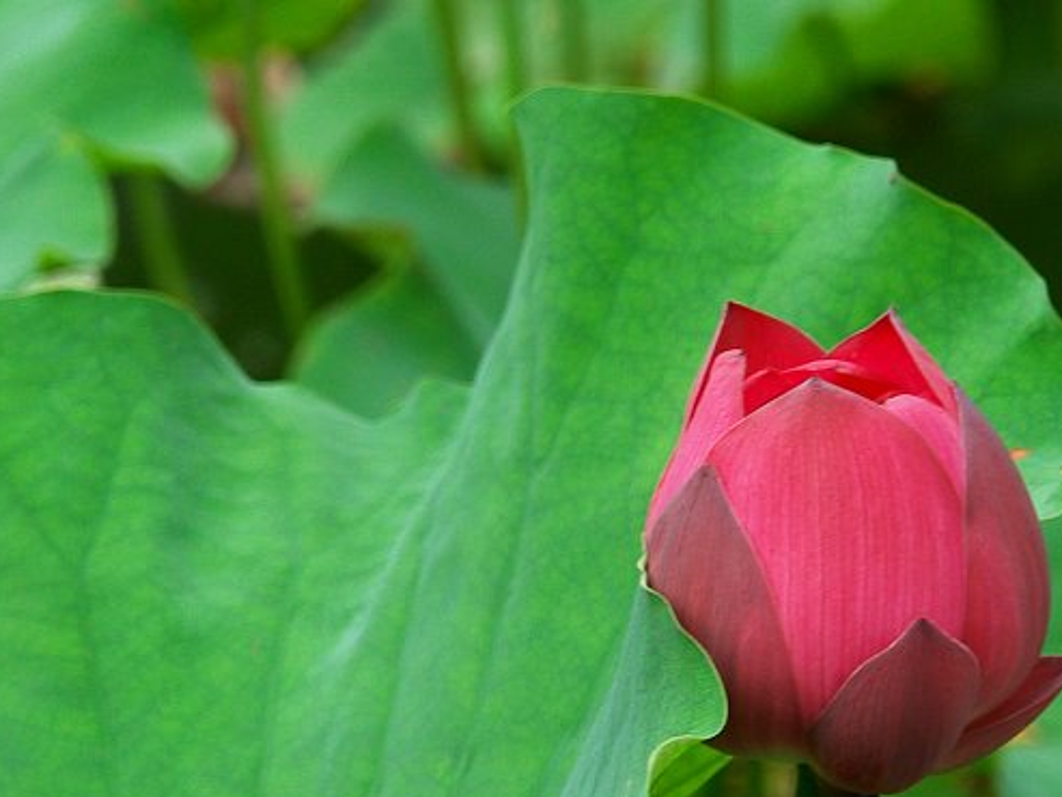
<question>Compute the depth of the flower stem at pixel (274, 201) in camera coordinates. Give it in inches. Return JSON.</question>
<answer>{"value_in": 63.6}</answer>
<question>Compute the depth of the outer petal at pixel (843, 526) in camera coordinates. Give it in inches. Return JSON.</question>
<answer>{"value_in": 27.2}</answer>
<question>Compute the depth of the pink lotus flower at pixel (851, 554) in camera coordinates. Give it in inches. Return JSON.</question>
<answer>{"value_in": 27.2}</answer>
<question>Is the outer petal at pixel (843, 526)'s width bigger than 4 inches? Return JSON.</question>
<answer>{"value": false}</answer>
<question>open gripper how much for the pink lotus flower at pixel (851, 554) (inches)? Return JSON.</question>
<answer>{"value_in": 3.9}</answer>
<question>How far do you reckon the outer petal at pixel (843, 526) is from the pink lotus flower at pixel (851, 554) (inches)? Return JSON.</question>
<answer>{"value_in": 0.2}</answer>
